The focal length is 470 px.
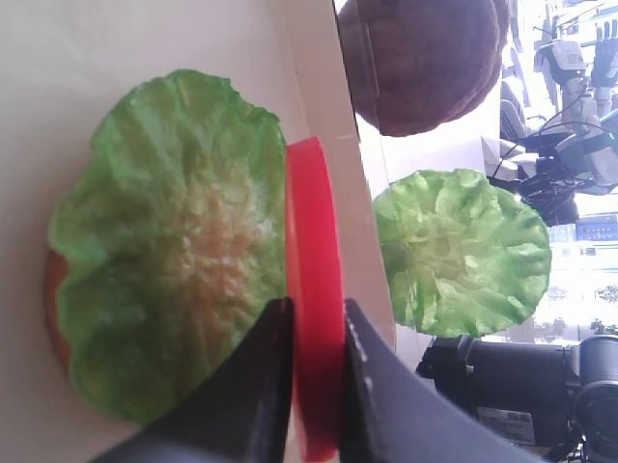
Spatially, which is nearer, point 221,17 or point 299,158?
point 299,158

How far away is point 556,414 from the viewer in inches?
16.99

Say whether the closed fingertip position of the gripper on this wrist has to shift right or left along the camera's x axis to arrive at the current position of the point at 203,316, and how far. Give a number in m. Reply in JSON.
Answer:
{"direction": "left", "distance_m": 0.035}

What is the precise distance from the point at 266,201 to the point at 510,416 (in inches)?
15.52

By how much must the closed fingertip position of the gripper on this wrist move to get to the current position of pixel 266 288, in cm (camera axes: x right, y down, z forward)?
(-1.7, 0.1, 5.6)

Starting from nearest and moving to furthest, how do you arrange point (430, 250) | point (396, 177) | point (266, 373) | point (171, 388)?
point (266, 373)
point (171, 388)
point (430, 250)
point (396, 177)

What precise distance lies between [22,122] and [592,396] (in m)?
0.46

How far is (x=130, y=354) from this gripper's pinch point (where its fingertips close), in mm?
49

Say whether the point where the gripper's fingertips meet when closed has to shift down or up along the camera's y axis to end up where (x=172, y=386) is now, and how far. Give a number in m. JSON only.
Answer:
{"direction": "down", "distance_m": 0.022}

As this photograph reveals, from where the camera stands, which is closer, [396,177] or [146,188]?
[146,188]

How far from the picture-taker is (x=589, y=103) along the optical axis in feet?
4.47

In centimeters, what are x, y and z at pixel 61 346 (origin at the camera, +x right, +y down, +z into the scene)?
(-6.5, 3.6, 12.5)

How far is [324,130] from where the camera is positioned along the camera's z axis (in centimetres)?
25.0

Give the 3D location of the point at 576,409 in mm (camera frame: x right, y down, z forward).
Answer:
(231, 173, 413)

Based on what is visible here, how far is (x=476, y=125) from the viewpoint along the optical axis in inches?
24.86

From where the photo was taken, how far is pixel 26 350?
12.3 cm

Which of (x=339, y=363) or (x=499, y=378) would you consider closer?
(x=339, y=363)

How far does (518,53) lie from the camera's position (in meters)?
1.52

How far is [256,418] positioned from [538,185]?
1.50 meters

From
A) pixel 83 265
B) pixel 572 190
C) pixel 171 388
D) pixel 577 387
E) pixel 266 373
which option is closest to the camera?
pixel 266 373

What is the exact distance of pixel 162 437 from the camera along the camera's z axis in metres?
0.06

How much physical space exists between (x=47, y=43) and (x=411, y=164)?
0.32m

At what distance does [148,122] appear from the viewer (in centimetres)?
13.4

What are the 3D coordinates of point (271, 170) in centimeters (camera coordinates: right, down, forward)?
(-1.5, -1.6, 18.4)

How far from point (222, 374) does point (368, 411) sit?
0.085ft

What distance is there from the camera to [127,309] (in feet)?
0.41

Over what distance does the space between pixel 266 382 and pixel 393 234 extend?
23.6cm
